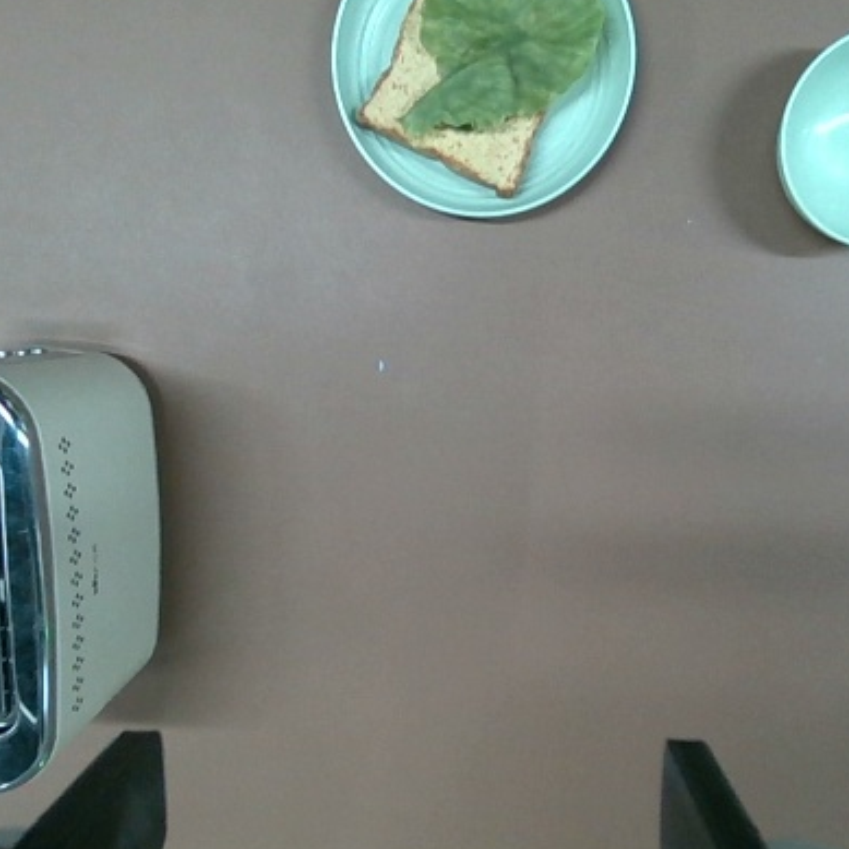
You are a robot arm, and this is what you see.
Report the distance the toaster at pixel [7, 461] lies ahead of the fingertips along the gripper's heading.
About 0.286 m
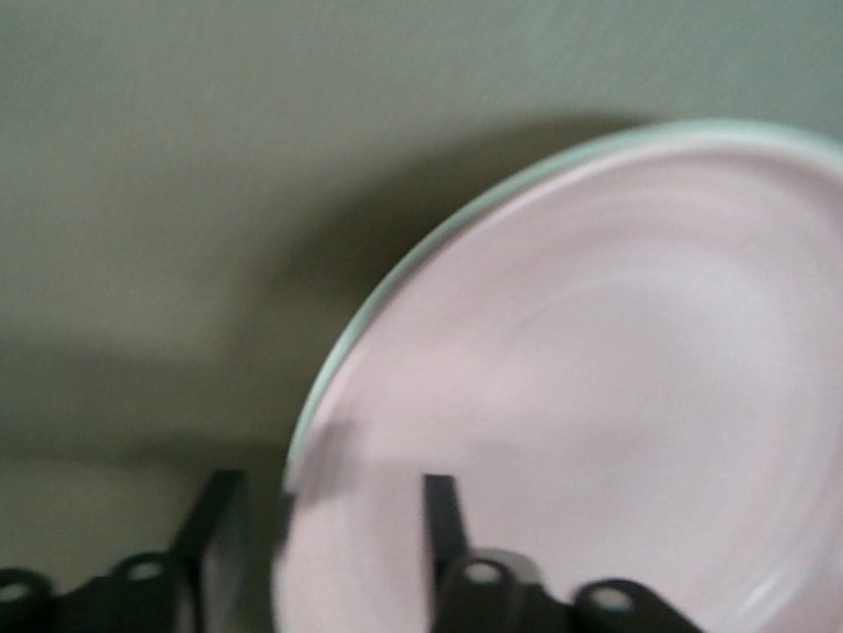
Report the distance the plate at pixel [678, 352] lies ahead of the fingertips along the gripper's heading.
About 0.031 m
